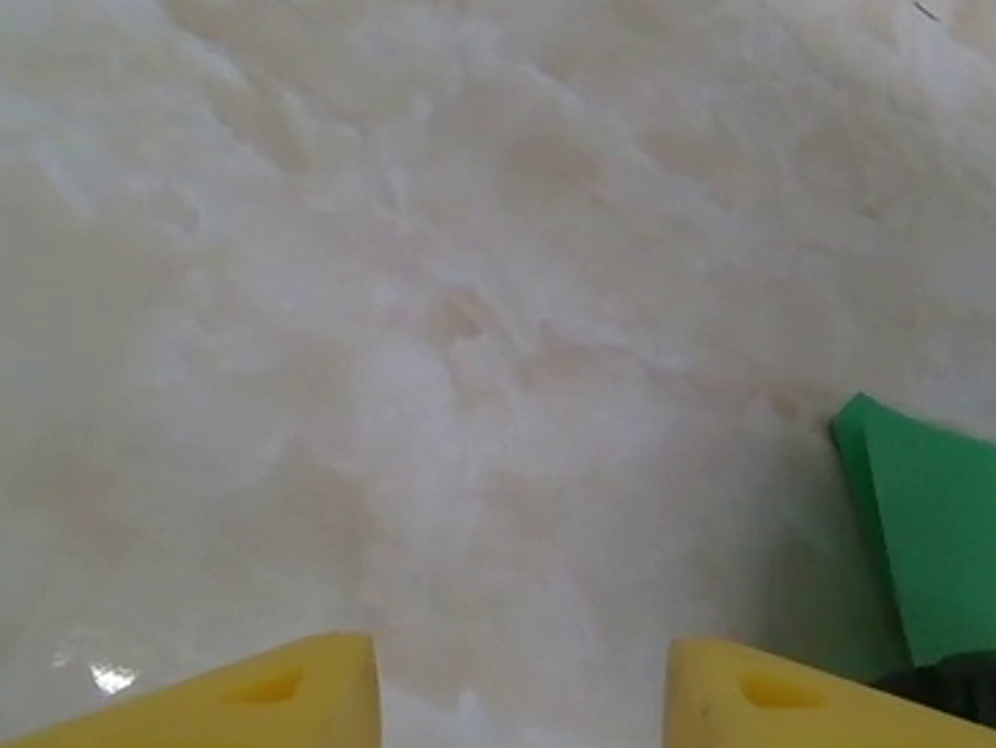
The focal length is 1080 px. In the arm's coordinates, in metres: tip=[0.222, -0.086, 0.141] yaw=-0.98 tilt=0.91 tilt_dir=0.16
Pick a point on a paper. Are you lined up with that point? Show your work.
Paper: at (945, 525)
Going straight down, the gripper lands at: (188, 680)
Error right in the image: about 0.196 m
Error up in the image: about 0.041 m
Image right, in the arm's axes = (cos(yaw), sin(yaw)) = (cos(-0.98), sin(-0.98)) = (0.557, -0.830)
Image up, in the arm's axes = (-sin(yaw), cos(yaw)) = (0.830, 0.557)
Move = error right * image right + error up * image up = 0.196 * (0.557, -0.830) + 0.041 * (0.830, 0.557) = (0.143, -0.140) m
New position = tip + move = (0.222, -0.086) + (0.143, -0.140) = (0.365, -0.226) m
Length of the move = sqrt(0.143^2 + (-0.140)^2) = 0.200 m
Lined up (within 0.02 m)? 0.200 >= 0.02, so no
